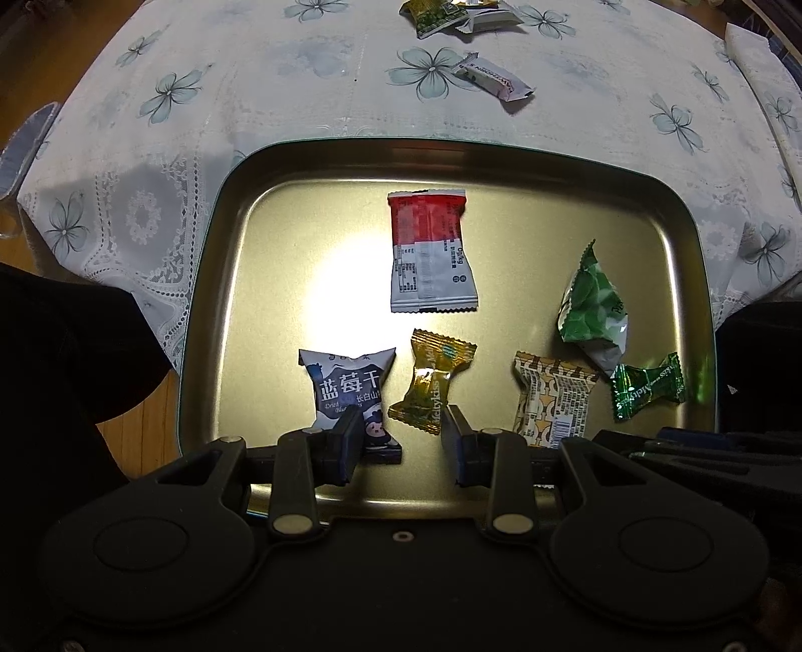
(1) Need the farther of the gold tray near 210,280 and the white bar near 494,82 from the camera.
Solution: the white bar
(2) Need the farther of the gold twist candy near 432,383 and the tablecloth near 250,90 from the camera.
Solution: the tablecloth
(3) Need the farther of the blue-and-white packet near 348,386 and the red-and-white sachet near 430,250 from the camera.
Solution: the red-and-white sachet
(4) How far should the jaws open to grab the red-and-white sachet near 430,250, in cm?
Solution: 4 cm
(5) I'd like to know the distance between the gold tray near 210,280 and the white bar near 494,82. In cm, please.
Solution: 25 cm
